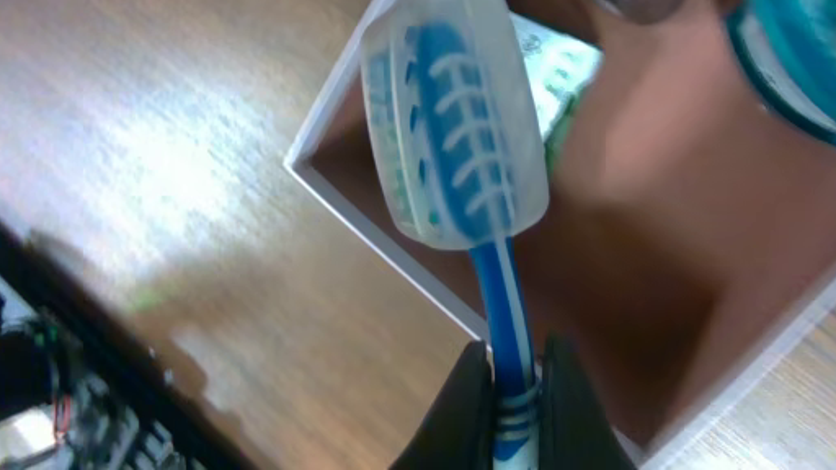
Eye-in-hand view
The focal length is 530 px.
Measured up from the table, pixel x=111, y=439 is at twenty-six millimetres.
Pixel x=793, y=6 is one hundred thirty-two millimetres above the table.
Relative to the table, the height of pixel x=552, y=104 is twenty-eight millimetres.
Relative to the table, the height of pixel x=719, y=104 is zero millimetres.
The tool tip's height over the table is one hundred ninety-five millimetres.
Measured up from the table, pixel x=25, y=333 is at thirty-eight millimetres.
